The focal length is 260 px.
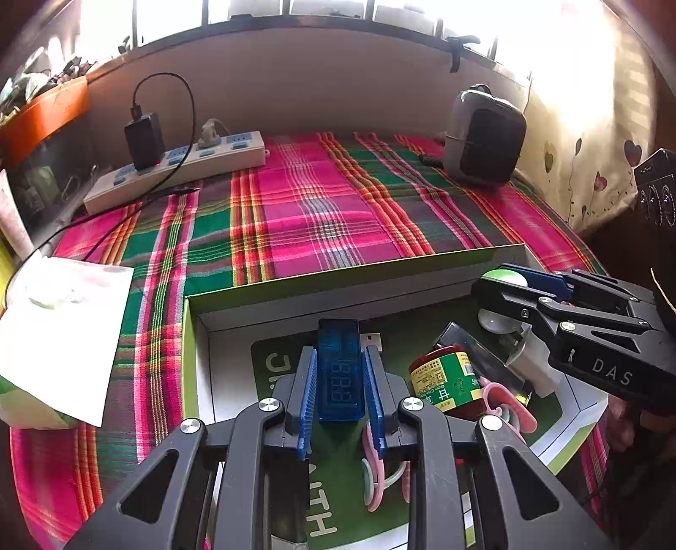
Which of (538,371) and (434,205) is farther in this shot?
(434,205)

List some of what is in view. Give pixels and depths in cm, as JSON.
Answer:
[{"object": "pink clip", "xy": [507, 401], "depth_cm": 11.3}, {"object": "open green-and-white box", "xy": [338, 275], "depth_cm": 13.8}, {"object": "green label", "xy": [447, 383], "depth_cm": 10.5}, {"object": "plaid cloth", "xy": [320, 211], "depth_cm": 22.7}, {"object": "black charger", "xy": [144, 141], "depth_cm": 21.1}, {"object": "blue translucent USB meter", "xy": [340, 372], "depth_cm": 12.1}]

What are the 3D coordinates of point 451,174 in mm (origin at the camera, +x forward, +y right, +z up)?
(308, 157, 156)

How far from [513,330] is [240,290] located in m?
0.170

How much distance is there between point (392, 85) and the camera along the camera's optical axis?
36.1 centimetres

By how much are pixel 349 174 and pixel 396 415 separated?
27.2cm

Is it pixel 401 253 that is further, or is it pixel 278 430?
pixel 401 253

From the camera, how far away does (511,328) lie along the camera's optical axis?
5.64 inches

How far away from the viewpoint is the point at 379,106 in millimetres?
390

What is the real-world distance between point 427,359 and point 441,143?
0.463 meters

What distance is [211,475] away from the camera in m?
0.060

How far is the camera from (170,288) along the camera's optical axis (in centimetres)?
15.8

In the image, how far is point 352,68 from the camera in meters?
0.331

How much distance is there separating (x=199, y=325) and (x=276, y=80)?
0.419 m

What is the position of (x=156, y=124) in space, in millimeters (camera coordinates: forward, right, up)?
(216, -225, 203)

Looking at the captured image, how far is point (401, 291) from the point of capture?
0.531 ft

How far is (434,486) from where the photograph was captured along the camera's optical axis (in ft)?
0.148

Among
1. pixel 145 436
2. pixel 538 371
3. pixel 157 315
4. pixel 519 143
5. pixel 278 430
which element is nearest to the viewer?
pixel 278 430
